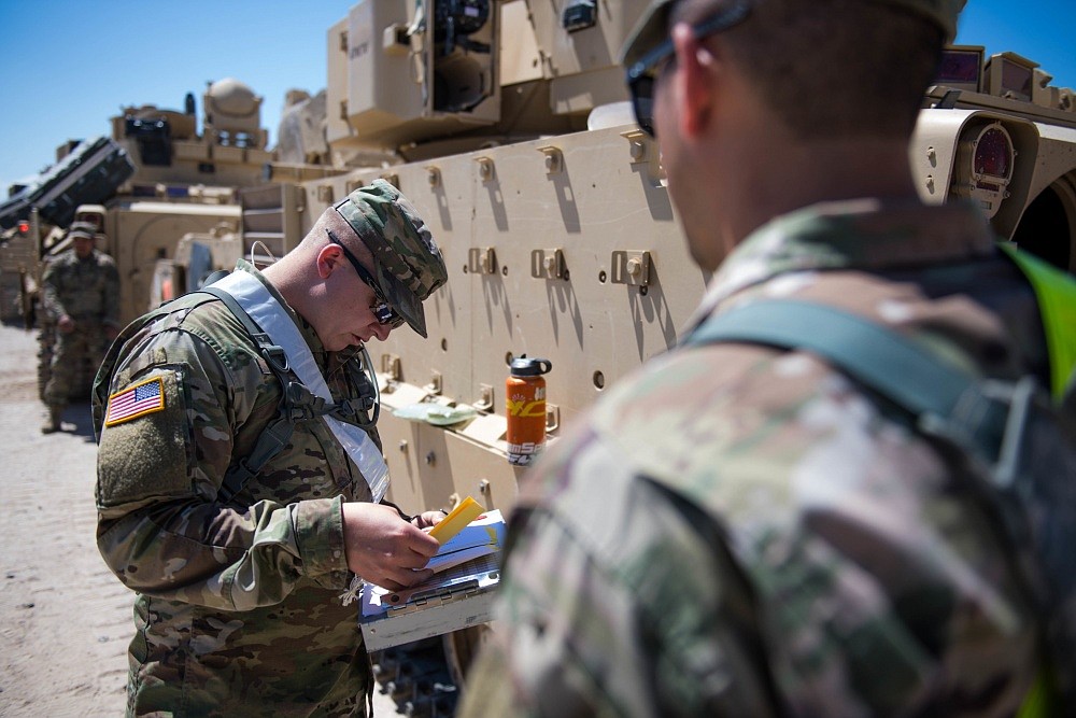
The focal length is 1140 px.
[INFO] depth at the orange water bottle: 216 cm
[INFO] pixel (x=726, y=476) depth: 89 cm
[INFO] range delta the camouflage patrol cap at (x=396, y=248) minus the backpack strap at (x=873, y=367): 82 cm
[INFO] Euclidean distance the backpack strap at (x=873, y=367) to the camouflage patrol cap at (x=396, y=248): 96 cm
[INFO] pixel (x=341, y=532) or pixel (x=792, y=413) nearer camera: Pixel (x=792, y=413)
